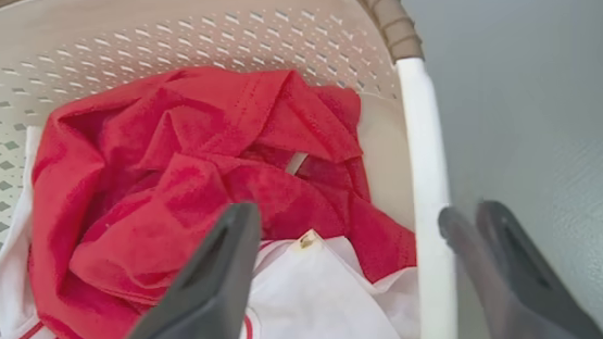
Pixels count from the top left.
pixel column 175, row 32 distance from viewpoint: 10.4 inches
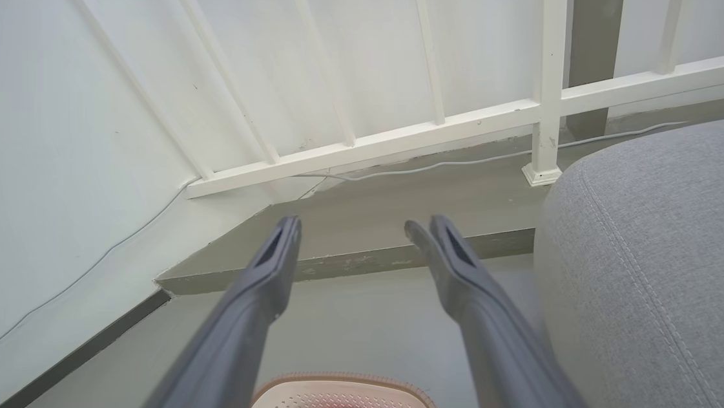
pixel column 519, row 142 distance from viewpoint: 32.0 inches
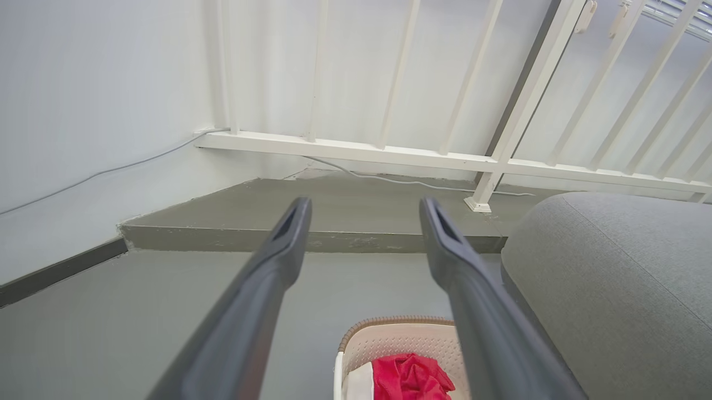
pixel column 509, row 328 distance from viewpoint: 2.3 inches
